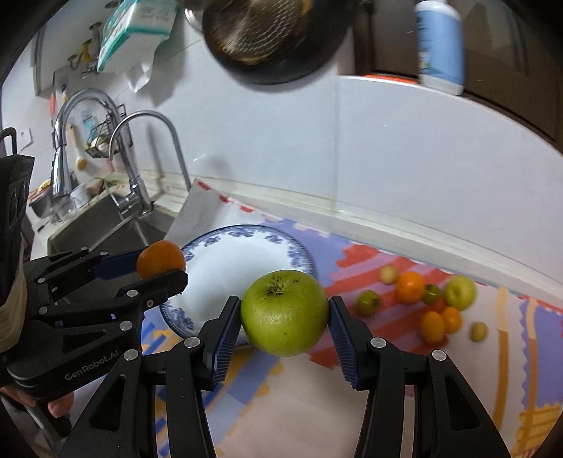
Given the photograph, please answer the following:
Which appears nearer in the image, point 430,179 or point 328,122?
point 430,179

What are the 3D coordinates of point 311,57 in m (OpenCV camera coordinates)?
(0.031, -0.216, 0.184)

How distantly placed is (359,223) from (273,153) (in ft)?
0.560

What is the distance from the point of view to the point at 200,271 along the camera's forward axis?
0.304m

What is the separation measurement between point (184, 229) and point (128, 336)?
0.291 metres

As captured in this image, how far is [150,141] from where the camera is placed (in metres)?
0.477

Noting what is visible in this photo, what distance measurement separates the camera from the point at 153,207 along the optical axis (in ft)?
1.689

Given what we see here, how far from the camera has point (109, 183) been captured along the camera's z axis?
2.448 ft

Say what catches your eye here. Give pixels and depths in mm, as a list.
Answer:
- plate (225, 267): 309 mm
- large green apple (284, 313): 96 mm
- patterned mat (299, 404): 164 mm

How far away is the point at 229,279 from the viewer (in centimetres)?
29.0

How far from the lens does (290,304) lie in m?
0.098

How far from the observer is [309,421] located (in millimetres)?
150

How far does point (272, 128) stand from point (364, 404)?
36.8 centimetres

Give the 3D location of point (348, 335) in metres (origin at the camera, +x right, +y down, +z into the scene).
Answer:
(0.025, 0.037, 0.078)

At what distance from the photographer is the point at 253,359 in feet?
0.670

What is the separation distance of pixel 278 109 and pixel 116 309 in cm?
30.1

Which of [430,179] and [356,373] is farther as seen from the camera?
[430,179]
